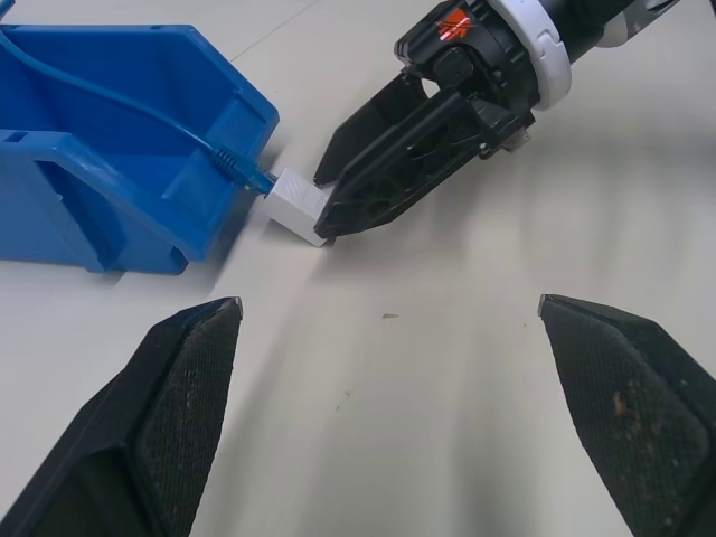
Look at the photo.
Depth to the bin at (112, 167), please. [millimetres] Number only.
160
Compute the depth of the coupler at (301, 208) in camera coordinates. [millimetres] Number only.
207
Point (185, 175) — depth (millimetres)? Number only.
186
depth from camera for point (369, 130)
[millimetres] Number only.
224
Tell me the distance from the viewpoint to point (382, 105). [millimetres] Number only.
222
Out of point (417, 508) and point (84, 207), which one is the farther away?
point (84, 207)
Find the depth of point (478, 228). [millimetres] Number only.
228
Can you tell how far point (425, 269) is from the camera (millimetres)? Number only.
211
